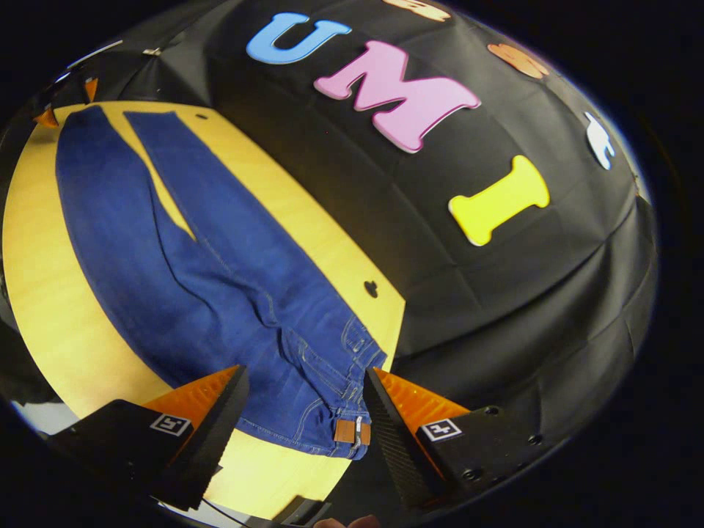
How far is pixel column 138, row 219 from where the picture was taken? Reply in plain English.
The camera is separated from pixel column 138, row 219 by 19.3 cm.
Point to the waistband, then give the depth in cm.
column 323, row 433, 20.9 cm
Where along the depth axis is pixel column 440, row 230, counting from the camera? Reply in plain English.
The camera sees pixel column 440, row 230 at a depth of 59.1 cm.
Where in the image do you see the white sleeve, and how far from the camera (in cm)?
I can't see the white sleeve here.
